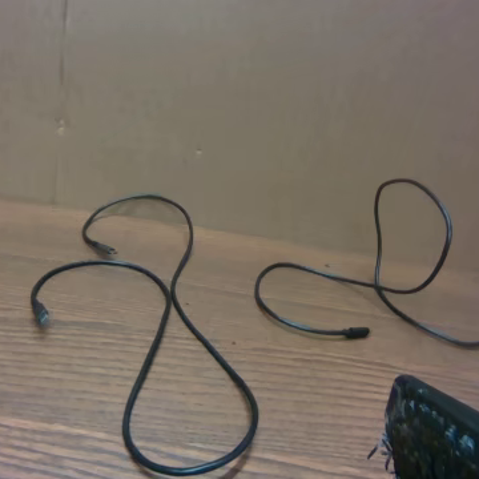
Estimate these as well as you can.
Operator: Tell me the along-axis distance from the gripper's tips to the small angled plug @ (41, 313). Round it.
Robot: 24 centimetres
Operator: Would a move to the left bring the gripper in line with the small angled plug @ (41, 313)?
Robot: yes
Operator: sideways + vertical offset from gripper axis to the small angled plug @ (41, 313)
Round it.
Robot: 12 centimetres to the left, 15 centimetres down
